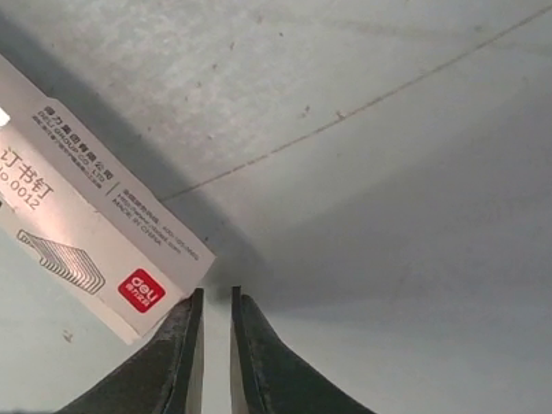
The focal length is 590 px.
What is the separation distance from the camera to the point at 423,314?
5.56 inches

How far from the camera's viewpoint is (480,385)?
148mm

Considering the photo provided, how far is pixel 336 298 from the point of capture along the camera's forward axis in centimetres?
14.5

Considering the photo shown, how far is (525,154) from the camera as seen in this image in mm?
118

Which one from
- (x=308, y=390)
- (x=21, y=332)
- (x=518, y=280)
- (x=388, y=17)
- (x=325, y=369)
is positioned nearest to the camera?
(x=308, y=390)

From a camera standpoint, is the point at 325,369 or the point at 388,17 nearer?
the point at 388,17

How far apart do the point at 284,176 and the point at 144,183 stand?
0.113 ft

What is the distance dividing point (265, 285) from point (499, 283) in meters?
0.054

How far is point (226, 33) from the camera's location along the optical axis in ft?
0.388

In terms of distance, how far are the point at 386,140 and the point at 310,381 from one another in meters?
0.054

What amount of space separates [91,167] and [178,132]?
0.069ft

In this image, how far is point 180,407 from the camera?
0.077 metres

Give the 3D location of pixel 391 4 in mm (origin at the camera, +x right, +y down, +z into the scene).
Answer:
(20, -36, 110)

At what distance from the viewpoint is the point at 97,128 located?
0.444 feet

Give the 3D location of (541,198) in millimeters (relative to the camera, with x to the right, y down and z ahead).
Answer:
(52, -2, 121)

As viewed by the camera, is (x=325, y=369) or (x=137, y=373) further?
(x=325, y=369)

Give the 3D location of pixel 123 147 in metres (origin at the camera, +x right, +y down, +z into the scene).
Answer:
(-0.036, -0.014, 0.137)

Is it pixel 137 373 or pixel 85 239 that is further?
pixel 85 239

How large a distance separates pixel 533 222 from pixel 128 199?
3.37 inches

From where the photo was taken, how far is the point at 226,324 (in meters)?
0.157

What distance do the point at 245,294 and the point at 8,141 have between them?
66 mm

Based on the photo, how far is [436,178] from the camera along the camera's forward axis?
124mm

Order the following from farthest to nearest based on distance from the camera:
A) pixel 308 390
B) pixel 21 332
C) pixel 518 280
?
pixel 21 332, pixel 518 280, pixel 308 390
